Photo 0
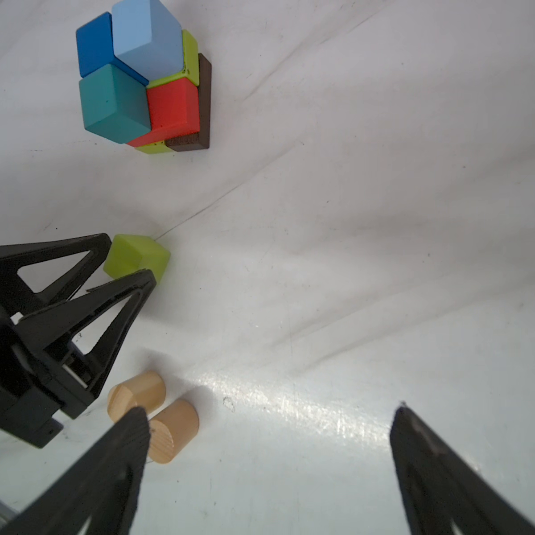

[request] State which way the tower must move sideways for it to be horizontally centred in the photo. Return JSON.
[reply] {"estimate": "right"}
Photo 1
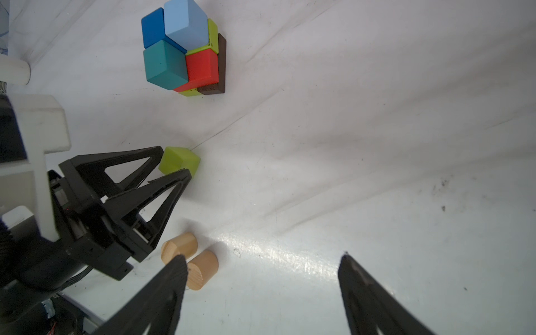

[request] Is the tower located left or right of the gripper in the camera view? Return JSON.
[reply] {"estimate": "left"}
